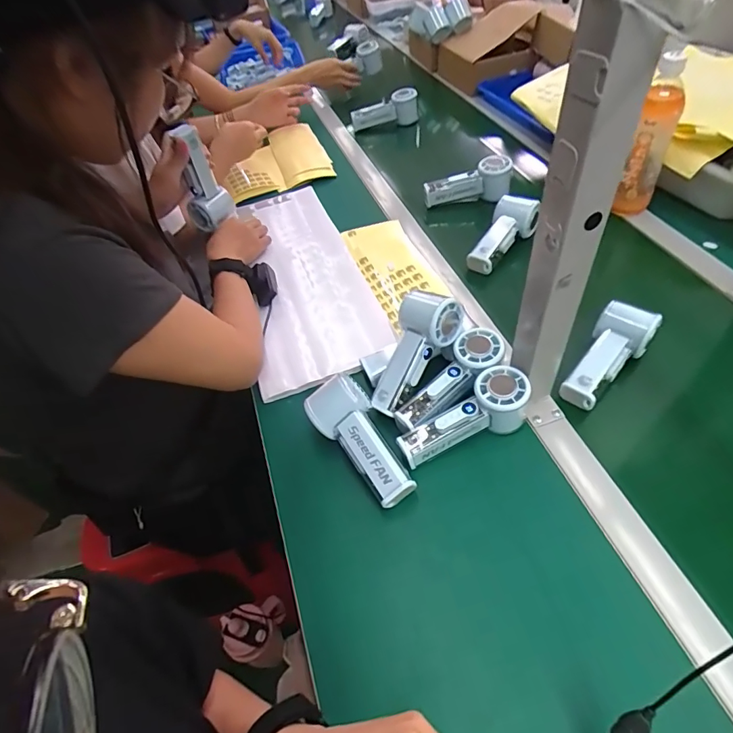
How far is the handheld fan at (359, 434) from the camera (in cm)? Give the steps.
Edges: (320, 385), (408, 495)
Real size: about 15.2 cm
Apparent size = sqrt((408 - 320)^2 + (495 - 385)^2) = 141 px
Focal length: about 460 px
Distance = focal length * real size / apparent size = 460 * 15.2 / 141 = 49.6 cm
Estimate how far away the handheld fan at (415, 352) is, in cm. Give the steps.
Edges: (430, 292), (391, 417)
Real size: about 15.5 cm
Apparent size = sqrt((430 - 391)^2 + (417 - 292)^2) = 131 px
Distance = focal length * real size / apparent size = 460 * 15.5 / 131 = 54.4 cm
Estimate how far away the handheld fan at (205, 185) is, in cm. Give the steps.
Edges: (170, 130), (220, 224)
Real size: about 16.8 cm
Apparent size = sqrt((220 - 170)^2 + (224 - 130)^2) = 106 px
Distance = focal length * real size / apparent size = 460 * 16.8 / 106 = 72.9 cm
